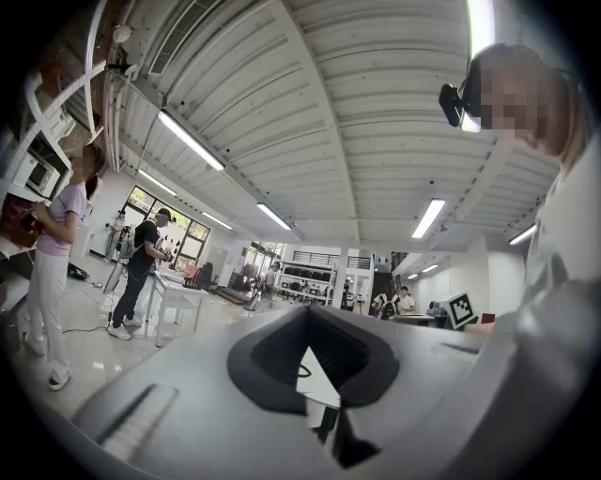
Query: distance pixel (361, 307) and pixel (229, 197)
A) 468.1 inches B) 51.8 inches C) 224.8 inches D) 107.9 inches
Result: C) 224.8 inches
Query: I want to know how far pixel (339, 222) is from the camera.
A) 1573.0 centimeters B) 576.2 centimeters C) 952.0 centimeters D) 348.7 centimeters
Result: D) 348.7 centimeters
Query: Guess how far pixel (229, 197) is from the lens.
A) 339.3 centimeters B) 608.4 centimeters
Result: A) 339.3 centimeters
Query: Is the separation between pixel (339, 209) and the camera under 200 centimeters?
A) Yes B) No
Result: B) No
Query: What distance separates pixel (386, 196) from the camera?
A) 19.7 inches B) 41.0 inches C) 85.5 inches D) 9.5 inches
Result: C) 85.5 inches
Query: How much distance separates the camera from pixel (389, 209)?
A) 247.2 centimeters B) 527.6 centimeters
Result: A) 247.2 centimeters
